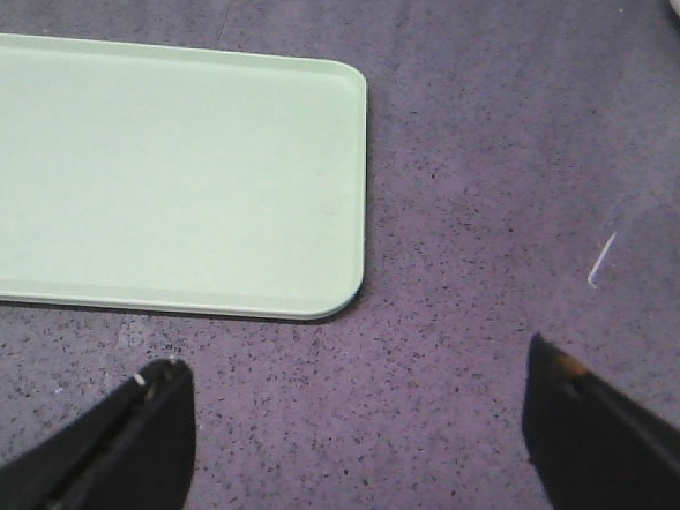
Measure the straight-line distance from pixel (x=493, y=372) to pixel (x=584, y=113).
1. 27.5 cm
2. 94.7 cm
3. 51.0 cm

1

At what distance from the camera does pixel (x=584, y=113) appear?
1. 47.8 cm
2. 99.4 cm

1

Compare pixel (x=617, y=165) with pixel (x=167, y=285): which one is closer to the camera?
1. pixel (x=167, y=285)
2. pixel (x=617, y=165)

1

